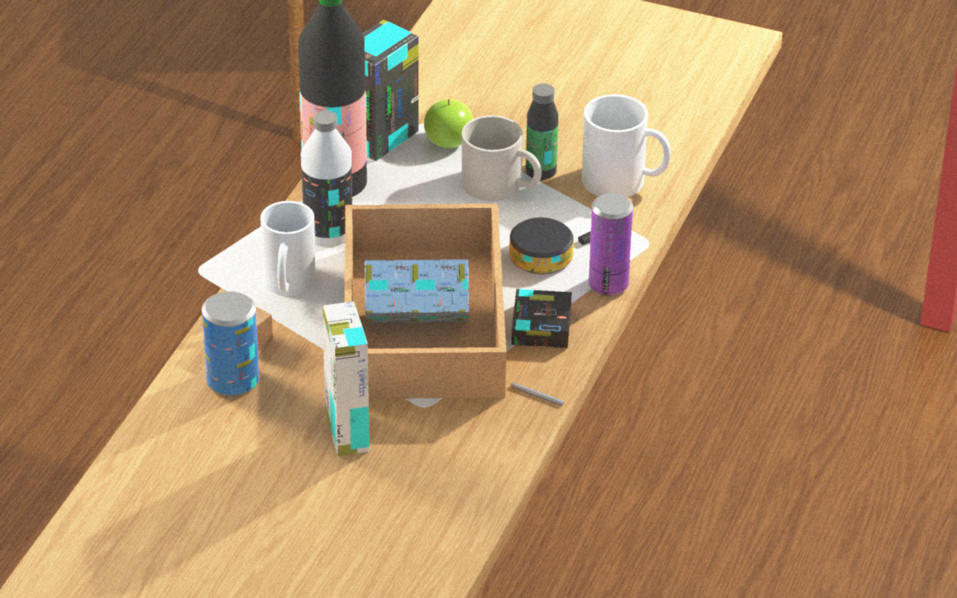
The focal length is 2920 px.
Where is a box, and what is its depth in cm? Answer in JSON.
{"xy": [416, 291], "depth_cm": 369.3}
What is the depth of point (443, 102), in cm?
403.1
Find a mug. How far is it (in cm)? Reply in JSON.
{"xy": [494, 158], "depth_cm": 391.6}
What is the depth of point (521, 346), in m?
3.728
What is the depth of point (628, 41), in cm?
426.1
